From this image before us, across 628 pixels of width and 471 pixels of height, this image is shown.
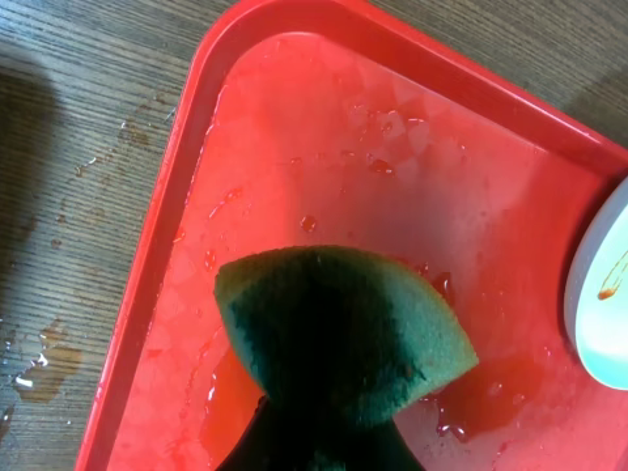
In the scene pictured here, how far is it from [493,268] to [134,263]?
0.604 feet

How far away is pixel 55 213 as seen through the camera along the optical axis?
0.164 m

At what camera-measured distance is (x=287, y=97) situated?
0.576 ft

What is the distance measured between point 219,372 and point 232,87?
0.128m

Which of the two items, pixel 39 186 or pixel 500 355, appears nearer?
pixel 39 186

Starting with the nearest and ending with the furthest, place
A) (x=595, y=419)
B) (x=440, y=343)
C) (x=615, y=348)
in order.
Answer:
(x=440, y=343) < (x=615, y=348) < (x=595, y=419)

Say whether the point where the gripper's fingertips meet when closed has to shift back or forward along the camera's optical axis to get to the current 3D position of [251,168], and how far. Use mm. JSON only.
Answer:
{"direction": "forward", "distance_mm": 84}

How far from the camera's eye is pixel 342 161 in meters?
0.190

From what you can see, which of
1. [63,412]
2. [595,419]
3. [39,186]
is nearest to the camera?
[39,186]

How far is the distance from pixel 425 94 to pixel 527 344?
0.558 feet

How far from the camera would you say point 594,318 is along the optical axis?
0.263 m

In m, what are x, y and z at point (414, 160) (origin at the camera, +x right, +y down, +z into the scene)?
(0.048, -0.036, 0.201)

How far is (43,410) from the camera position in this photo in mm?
183

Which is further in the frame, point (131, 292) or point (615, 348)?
point (615, 348)

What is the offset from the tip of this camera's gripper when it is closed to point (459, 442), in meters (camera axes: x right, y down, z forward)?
(0.092, 0.098, 0.172)

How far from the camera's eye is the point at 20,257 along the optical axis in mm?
165

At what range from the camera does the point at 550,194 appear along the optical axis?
23.2 centimetres

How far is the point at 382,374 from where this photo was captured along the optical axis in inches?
2.64

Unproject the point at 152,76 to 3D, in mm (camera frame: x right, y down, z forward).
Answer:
(-61, -60, 162)

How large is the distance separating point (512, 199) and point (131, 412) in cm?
21.7

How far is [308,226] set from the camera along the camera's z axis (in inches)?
7.64

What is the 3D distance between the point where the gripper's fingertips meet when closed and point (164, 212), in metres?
0.099

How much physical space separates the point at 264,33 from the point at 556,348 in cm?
25.6

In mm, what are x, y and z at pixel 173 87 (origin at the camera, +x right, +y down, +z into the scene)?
(-54, -57, 165)

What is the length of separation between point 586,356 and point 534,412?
0.055 m

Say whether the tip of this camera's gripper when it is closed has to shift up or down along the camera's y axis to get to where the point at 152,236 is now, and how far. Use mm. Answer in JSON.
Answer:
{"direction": "up", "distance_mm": 34}

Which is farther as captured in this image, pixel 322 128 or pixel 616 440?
pixel 616 440
